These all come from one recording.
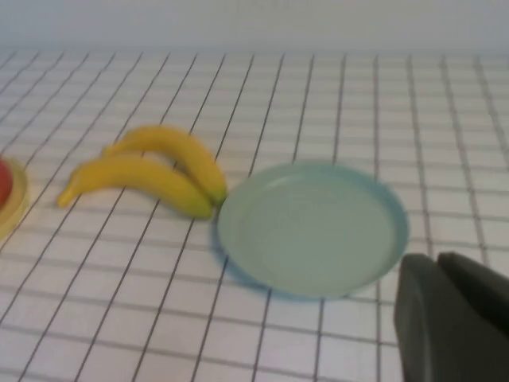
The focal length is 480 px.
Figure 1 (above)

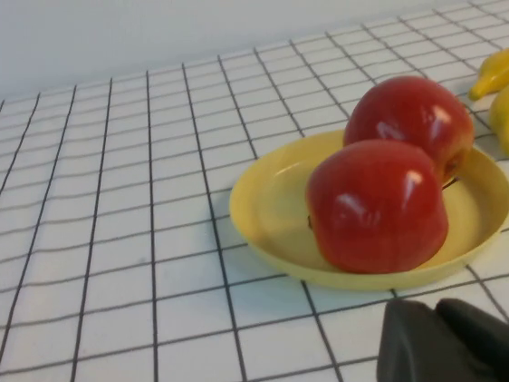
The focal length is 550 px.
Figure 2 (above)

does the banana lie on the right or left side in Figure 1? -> left
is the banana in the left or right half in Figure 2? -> right
